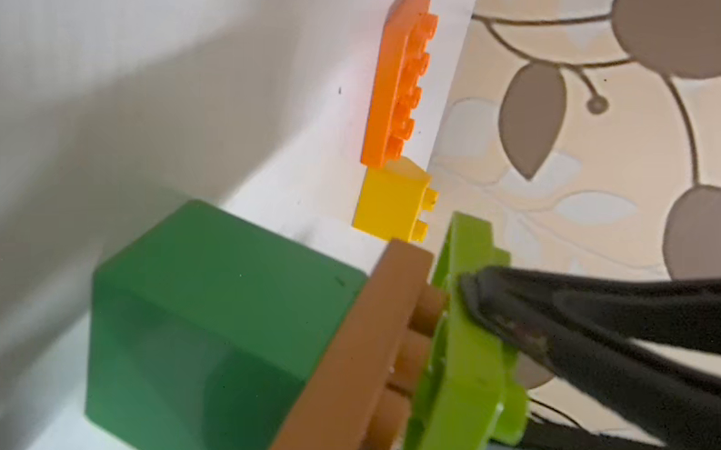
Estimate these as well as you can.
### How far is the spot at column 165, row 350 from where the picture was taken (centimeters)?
I'd say 9.6 centimeters.

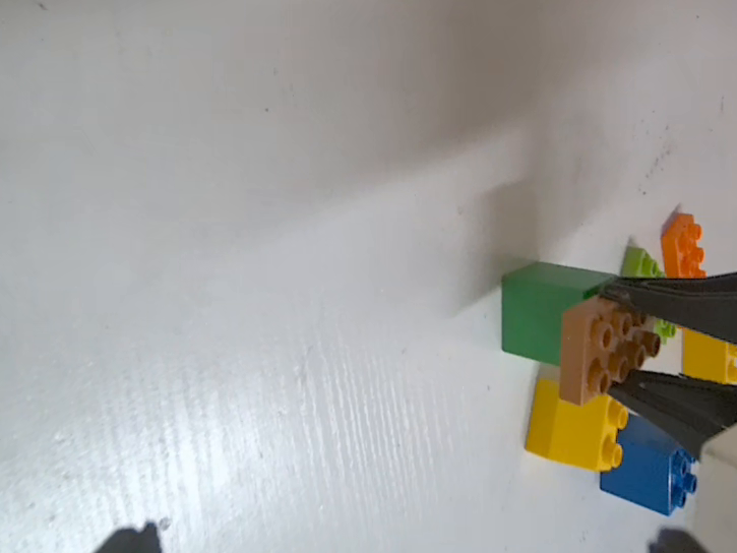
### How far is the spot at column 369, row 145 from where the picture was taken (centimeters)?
I'd say 22.1 centimeters.

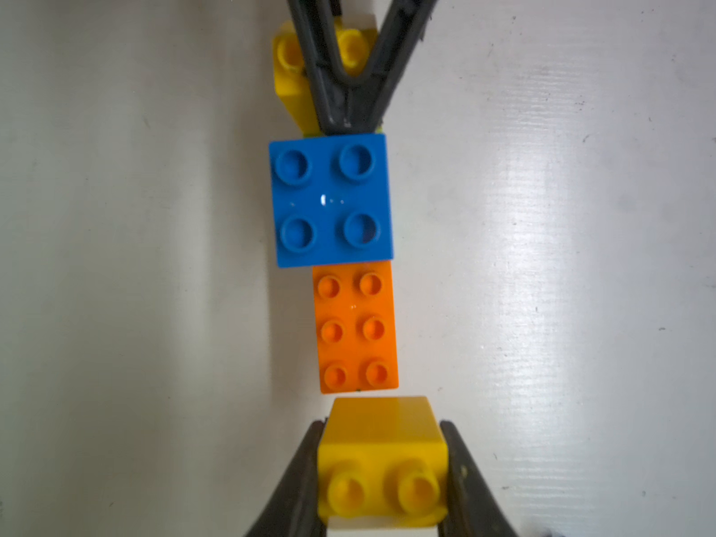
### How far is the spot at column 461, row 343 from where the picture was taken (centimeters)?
I'd say 17.1 centimeters.

